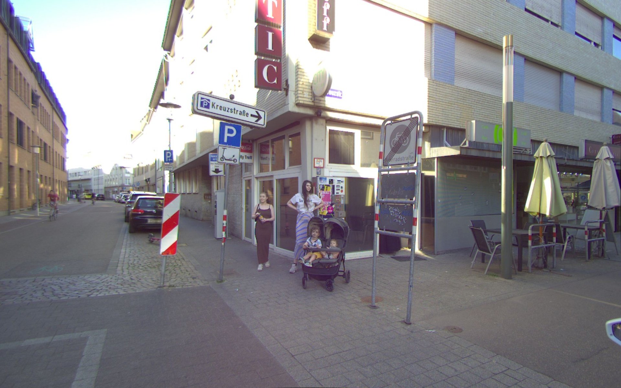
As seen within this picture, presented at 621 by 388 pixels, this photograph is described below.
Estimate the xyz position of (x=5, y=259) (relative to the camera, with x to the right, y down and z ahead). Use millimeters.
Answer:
(-6583, 1309, 6832)

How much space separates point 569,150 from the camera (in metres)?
12.0

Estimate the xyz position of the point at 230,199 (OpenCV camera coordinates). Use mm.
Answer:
(-3045, 103, 11733)

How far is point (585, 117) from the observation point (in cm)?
1241

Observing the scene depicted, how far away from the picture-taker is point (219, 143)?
19.1 ft

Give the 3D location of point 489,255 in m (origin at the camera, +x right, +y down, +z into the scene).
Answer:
(4.10, 1.33, 7.40)

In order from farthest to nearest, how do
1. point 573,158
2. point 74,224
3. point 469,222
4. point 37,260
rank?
point 74,224, point 573,158, point 469,222, point 37,260

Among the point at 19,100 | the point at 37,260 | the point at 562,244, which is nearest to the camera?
the point at 37,260

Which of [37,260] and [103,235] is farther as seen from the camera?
[103,235]

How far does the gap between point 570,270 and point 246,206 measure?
8602 millimetres

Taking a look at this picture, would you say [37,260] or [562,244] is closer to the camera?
[37,260]

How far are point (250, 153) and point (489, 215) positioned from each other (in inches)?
292

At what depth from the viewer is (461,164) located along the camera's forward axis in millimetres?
8771

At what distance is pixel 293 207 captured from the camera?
6.36 m

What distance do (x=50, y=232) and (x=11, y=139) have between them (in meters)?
18.9

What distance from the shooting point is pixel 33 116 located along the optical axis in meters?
31.3

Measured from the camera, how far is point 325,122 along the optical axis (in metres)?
7.16

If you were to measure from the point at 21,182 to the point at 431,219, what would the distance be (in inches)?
1303

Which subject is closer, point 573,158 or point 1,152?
point 573,158

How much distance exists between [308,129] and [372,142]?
8.58ft

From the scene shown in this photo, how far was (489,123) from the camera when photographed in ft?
26.8

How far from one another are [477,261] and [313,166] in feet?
14.1

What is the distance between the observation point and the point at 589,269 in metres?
6.63
